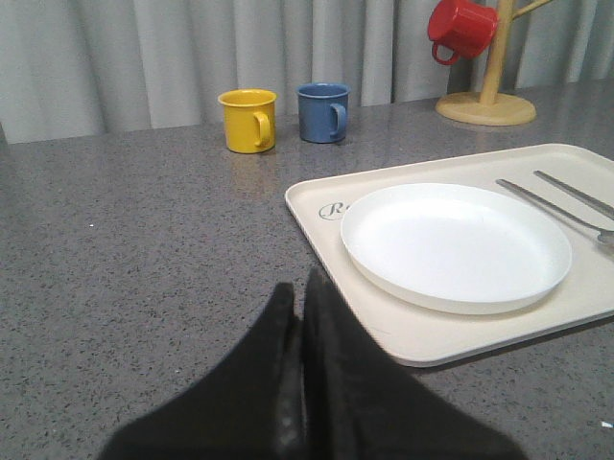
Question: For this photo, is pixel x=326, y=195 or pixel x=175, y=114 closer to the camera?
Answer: pixel x=326, y=195

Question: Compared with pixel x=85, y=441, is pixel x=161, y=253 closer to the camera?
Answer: nope

